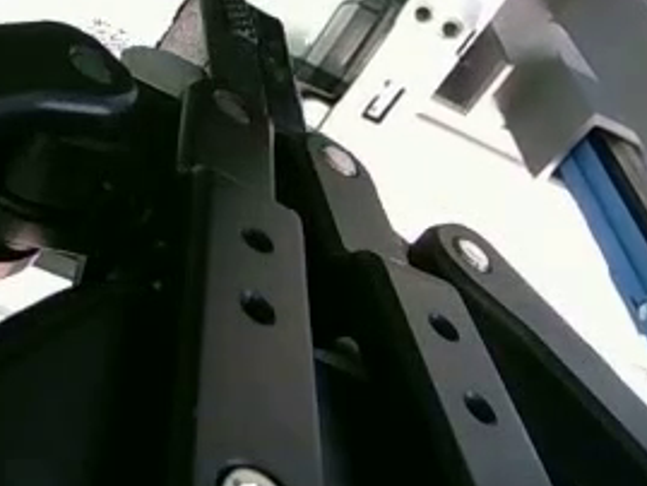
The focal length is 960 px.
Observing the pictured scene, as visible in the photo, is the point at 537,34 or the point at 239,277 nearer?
the point at 239,277

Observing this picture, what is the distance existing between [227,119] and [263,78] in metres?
0.021

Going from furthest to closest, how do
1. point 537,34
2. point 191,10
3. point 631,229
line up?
point 537,34 → point 631,229 → point 191,10

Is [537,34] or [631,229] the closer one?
[631,229]

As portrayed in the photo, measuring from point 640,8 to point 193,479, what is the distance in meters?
0.333

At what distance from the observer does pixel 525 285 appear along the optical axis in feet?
0.417

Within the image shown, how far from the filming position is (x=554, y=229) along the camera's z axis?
478 millimetres

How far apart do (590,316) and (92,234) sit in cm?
43.6

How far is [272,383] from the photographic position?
0.080 metres

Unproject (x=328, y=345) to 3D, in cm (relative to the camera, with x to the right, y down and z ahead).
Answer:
(0.0, 1.1, 10.9)

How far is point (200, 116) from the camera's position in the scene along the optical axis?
0.387 ft

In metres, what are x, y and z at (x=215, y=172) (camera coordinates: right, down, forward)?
(-0.012, -0.008, 0.104)

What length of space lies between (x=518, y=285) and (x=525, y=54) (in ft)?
0.981

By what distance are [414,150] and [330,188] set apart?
0.323m

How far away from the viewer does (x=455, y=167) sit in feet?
1.473

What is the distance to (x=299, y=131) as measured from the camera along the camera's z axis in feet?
0.437

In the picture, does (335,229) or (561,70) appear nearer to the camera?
(335,229)

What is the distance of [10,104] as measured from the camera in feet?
0.323

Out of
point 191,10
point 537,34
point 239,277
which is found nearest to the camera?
point 239,277

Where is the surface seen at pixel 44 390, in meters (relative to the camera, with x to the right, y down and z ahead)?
(-0.022, 0.012, 0.077)

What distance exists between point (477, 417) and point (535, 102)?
335mm

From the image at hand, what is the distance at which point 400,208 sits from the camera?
459mm

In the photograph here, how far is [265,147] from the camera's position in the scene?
0.119 metres
